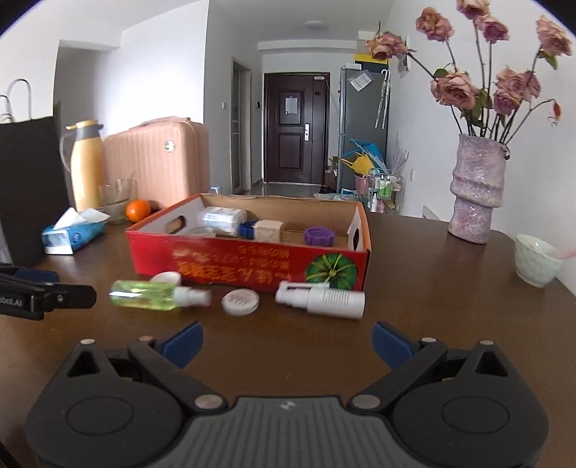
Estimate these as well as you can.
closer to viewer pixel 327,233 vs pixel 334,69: pixel 327,233
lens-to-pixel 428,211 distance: 53.4 inches
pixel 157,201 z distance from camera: 24.6 inches
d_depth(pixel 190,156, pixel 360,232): 9.0 inches
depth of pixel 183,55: 84.2 inches
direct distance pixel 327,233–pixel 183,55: 119.7 inches
